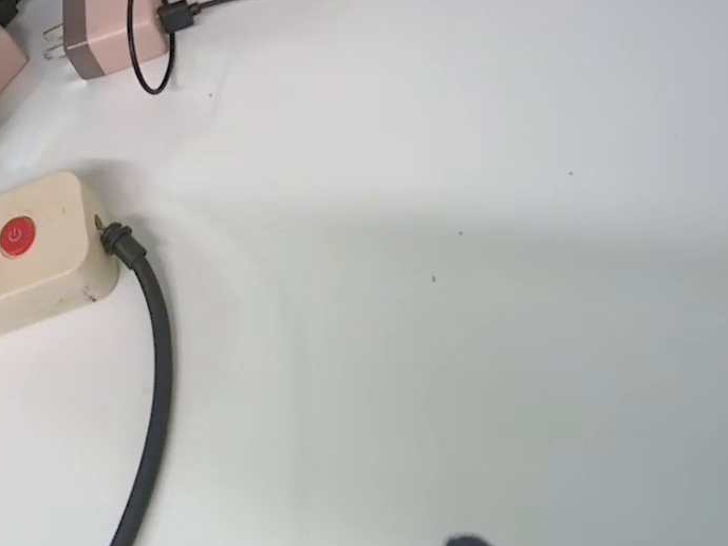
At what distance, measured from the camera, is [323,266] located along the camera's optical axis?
283 mm

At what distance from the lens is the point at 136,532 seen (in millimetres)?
249

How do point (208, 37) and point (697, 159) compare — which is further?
point (208, 37)

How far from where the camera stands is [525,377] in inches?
10.41

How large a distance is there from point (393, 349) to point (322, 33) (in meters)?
0.137

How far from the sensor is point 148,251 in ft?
0.958

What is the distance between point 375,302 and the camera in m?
0.277

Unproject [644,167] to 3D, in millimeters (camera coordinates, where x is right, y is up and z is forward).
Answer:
(88, 36, 288)

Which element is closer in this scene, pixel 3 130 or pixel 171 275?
pixel 171 275

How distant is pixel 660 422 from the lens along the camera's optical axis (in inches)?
10.14

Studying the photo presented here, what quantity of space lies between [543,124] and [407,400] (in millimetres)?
109

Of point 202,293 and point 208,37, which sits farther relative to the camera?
point 208,37

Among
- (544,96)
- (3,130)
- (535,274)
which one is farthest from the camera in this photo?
(3,130)

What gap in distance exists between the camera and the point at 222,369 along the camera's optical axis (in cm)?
27.2

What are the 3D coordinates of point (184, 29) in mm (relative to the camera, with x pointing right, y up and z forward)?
(-83, 110, 330)

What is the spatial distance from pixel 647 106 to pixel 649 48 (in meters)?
0.024

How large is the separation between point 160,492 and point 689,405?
6.44 inches

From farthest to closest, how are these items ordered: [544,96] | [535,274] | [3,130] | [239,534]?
1. [3,130]
2. [544,96]
3. [535,274]
4. [239,534]

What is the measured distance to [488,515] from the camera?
25.0cm

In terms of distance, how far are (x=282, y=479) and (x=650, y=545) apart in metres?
0.101

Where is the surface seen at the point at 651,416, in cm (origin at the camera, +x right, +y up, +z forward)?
(7.7, -3.7, 25.8)

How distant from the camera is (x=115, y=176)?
0.308 metres

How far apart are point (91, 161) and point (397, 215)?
5.44 inches
